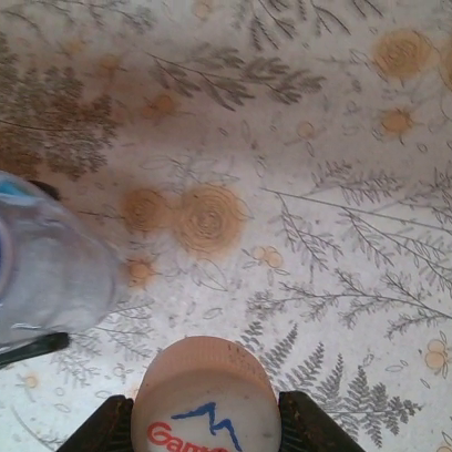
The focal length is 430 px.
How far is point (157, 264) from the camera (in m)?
0.271
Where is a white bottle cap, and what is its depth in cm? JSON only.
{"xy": [204, 412], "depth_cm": 8.5}
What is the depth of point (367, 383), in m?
0.247
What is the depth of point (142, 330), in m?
0.275
